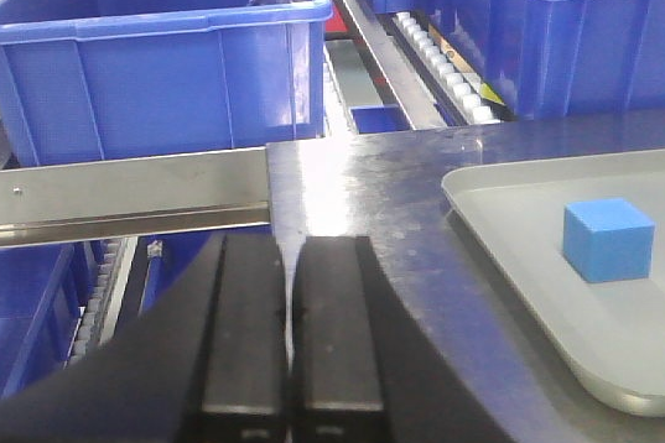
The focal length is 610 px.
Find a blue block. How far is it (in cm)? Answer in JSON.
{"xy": [609, 235], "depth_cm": 34.4}
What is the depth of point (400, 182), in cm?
50.6
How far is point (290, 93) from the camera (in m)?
0.62
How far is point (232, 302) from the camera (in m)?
0.10
